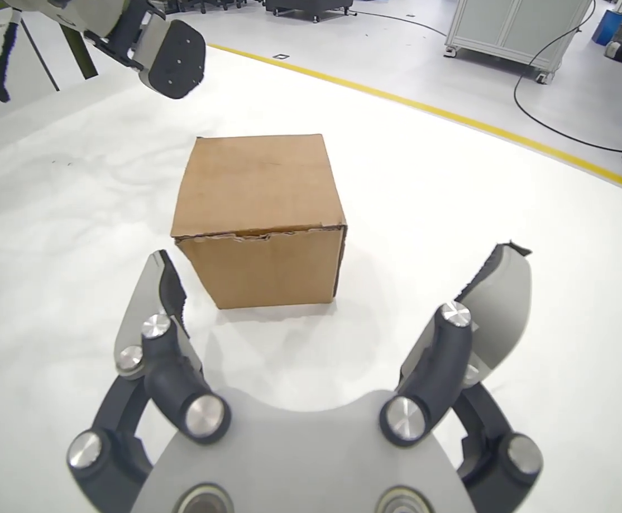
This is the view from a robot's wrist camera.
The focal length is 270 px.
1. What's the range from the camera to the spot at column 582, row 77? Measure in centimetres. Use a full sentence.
Along the camera's viewing axis, the spot at column 582, row 77 is 215.1 centimetres out.
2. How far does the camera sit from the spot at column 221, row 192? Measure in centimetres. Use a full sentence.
The image puts the spot at column 221, row 192 at a depth of 13.5 centimetres.
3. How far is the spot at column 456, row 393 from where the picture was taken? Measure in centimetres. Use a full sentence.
Along the camera's viewing axis, the spot at column 456, row 393 is 6.5 centimetres out.
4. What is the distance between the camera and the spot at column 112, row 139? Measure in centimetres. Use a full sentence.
The spot at column 112, row 139 appears at a camera distance of 30.0 centimetres.
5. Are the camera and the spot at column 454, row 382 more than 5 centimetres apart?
Yes
